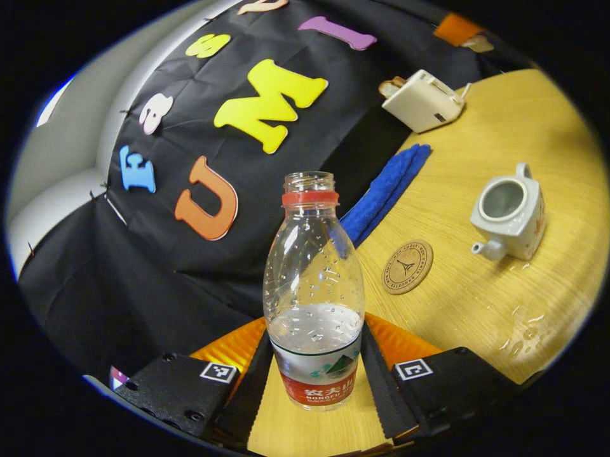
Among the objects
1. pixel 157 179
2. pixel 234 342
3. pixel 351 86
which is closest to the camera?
pixel 234 342

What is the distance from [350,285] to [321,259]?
22mm

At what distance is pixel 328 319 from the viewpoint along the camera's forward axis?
9.2cm

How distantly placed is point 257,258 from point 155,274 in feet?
1.658

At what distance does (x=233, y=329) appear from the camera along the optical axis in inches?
28.34

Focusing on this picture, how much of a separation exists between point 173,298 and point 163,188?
534 millimetres

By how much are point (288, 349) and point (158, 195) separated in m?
0.961

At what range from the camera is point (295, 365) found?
9.1cm

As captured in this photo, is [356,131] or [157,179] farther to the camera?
[157,179]

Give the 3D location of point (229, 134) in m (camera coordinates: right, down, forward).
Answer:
(-0.263, -0.361, 0.591)

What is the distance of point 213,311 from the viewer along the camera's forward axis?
2.417 ft

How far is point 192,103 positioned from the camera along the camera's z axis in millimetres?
557

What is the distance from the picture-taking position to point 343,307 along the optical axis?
0.094 meters

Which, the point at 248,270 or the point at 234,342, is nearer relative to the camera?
the point at 234,342

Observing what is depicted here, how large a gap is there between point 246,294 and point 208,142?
2.347 feet

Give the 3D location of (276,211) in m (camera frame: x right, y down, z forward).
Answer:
(-0.095, -0.063, 0.659)

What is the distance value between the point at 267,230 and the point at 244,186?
18.6 centimetres

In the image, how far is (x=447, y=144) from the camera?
319mm

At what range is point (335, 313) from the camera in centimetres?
9.3

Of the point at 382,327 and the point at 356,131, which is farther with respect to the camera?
the point at 356,131

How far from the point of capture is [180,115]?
583mm

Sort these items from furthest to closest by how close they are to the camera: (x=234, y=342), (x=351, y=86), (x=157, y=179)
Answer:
(x=157, y=179) > (x=351, y=86) > (x=234, y=342)

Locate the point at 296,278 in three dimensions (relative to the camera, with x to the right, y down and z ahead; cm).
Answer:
(-0.4, 2.8, 9.5)
